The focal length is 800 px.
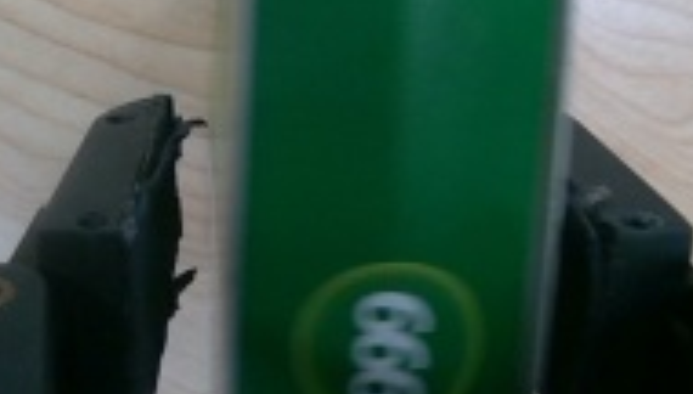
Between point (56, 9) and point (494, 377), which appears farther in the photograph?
point (56, 9)

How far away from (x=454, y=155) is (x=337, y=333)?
2.0 centimetres

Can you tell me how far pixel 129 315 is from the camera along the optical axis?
7.8 centimetres

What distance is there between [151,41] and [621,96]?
12.7cm

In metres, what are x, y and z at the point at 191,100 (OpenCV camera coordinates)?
(-0.040, -0.025, 0.202)

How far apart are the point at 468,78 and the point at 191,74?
0.140m

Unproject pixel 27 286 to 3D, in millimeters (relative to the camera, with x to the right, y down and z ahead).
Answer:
(-29, 8, 72)

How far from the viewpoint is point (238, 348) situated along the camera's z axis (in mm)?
77

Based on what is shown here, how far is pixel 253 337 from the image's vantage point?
0.076 metres

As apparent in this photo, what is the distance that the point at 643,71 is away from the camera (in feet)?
0.727

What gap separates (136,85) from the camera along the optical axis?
0.198 meters

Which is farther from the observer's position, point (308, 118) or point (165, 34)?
point (165, 34)

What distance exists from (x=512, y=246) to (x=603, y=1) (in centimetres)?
15.7

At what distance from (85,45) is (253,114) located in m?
0.138

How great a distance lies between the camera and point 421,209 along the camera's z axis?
2.91 inches

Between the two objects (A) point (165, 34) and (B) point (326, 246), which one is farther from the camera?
(A) point (165, 34)

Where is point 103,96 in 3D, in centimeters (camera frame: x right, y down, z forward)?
(-6.2, -2.6, 19.8)

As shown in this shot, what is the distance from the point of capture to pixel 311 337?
0.076m

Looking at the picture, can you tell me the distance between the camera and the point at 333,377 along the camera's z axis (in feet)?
0.254

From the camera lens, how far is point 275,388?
0.078 m
